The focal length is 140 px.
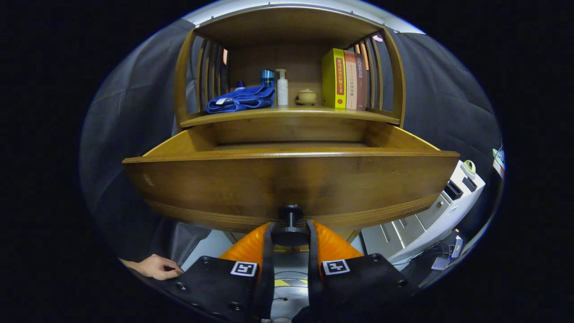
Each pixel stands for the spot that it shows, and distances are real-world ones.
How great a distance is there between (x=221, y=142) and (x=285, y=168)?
411mm

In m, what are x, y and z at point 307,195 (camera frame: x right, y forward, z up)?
(0.017, 0.144, -0.037)

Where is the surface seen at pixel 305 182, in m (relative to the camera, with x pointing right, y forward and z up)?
(0.013, 0.136, -0.021)

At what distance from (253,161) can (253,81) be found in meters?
0.59

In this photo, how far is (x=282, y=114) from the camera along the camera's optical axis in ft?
0.88

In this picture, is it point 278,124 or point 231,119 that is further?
point 278,124

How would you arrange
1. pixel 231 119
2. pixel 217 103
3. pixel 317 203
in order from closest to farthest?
pixel 317 203, pixel 231 119, pixel 217 103

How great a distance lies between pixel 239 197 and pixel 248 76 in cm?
62.4

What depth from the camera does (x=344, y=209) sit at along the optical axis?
0.16 m

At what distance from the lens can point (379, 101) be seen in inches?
13.14

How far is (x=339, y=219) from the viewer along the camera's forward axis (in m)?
0.16

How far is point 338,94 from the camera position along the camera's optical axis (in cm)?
41.1

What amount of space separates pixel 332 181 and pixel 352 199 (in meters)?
0.04

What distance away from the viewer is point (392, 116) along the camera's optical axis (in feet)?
0.95

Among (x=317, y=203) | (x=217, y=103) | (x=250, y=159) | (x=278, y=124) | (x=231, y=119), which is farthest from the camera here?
(x=278, y=124)

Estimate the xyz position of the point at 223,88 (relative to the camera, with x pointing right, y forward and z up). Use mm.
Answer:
(-285, 478, 364)

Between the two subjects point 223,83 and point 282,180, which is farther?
point 223,83

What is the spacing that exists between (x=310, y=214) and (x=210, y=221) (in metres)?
0.14

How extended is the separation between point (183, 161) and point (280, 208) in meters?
0.12

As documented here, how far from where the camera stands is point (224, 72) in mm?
444

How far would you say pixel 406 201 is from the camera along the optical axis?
0.528ft

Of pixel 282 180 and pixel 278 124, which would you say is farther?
pixel 278 124

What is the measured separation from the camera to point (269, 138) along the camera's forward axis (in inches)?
17.92
